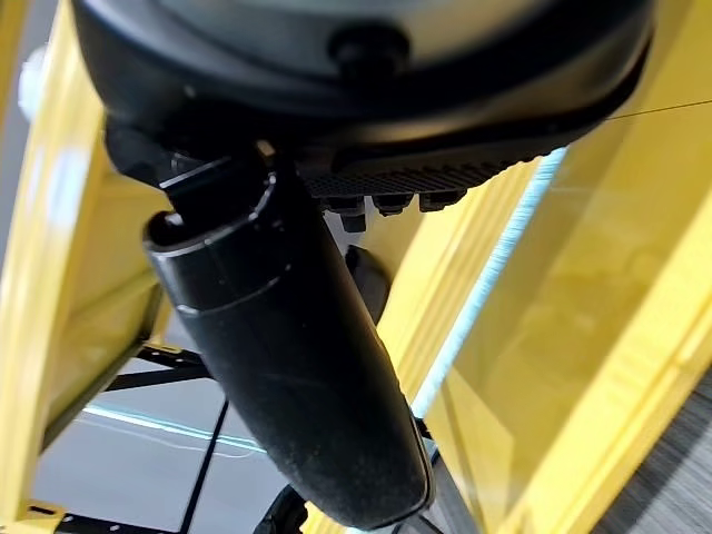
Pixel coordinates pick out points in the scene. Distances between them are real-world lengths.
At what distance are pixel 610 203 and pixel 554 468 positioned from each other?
1.545ft

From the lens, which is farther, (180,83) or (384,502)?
(384,502)

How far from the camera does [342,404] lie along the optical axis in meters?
0.073

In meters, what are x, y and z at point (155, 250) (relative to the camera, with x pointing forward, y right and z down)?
(0.059, -0.035, -0.005)

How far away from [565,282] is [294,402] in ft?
2.315

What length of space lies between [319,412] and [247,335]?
2.4 cm

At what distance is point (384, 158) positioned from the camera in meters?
0.066

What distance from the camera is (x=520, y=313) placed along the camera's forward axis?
71.9cm

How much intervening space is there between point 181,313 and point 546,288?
0.744 metres

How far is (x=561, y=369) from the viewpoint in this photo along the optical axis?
1.930ft

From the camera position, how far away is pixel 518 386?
66.1 centimetres

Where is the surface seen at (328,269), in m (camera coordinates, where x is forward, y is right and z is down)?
(0.067, -0.005, -0.002)

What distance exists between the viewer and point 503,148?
6.6 centimetres

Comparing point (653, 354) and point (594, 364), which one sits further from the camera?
point (594, 364)

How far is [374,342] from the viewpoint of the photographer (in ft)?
0.252

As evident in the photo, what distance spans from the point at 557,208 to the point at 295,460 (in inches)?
31.74

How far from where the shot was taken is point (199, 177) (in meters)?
0.058

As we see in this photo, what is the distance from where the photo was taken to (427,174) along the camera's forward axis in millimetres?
74

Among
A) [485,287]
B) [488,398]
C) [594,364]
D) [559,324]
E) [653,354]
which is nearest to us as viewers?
[653,354]

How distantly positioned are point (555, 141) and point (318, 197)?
0.052 metres

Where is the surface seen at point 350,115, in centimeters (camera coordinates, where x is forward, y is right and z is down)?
(5.4, 0.0, -2.6)

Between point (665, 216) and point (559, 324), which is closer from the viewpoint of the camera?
point (665, 216)

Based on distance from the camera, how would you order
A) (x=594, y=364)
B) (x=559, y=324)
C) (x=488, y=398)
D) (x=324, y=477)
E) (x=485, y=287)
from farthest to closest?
1. (x=485, y=287)
2. (x=488, y=398)
3. (x=559, y=324)
4. (x=594, y=364)
5. (x=324, y=477)
